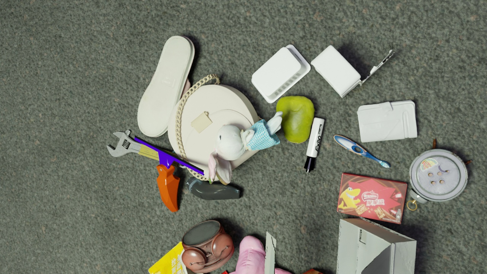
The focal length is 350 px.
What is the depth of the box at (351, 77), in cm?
72.0
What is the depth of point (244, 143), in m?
0.686
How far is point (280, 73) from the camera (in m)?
0.779
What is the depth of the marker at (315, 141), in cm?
79.6
